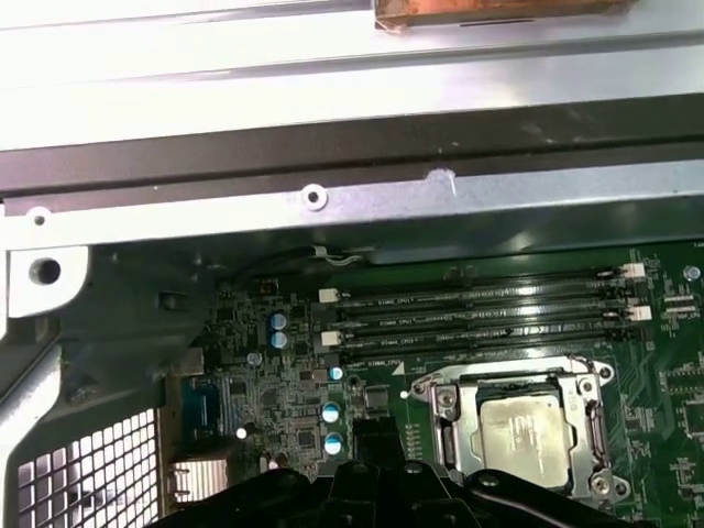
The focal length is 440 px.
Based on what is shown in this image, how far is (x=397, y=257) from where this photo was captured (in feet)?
0.730

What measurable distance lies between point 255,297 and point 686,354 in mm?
222

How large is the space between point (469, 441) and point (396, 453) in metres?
0.102

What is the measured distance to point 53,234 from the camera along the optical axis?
79mm

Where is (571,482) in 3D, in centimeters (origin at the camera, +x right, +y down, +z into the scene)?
(10.6, 10.2, 20.7)

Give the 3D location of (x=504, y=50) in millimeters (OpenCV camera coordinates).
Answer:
(94, -134, 264)

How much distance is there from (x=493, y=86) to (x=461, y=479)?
0.724ft

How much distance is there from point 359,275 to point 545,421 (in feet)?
0.376

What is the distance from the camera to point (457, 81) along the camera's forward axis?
26.3 cm

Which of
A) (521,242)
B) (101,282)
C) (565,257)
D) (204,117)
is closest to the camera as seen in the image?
(101,282)

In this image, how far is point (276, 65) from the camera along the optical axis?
26.4 cm

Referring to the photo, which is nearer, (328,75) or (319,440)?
(319,440)

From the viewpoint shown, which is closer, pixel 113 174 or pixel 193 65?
pixel 113 174

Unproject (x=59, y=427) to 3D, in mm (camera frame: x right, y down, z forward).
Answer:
(-84, 46, 124)

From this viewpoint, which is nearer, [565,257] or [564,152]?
[564,152]

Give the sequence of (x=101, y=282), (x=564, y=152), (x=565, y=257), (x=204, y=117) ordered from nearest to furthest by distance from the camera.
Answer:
(x=564, y=152), (x=101, y=282), (x=565, y=257), (x=204, y=117)

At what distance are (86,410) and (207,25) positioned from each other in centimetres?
23.3

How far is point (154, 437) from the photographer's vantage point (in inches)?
7.20

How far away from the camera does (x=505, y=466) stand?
0.207 m

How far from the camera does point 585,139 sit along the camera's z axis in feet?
0.253

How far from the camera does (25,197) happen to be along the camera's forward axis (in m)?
0.080

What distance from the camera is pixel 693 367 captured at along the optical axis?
218 mm

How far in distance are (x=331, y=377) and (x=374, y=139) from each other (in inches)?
6.25
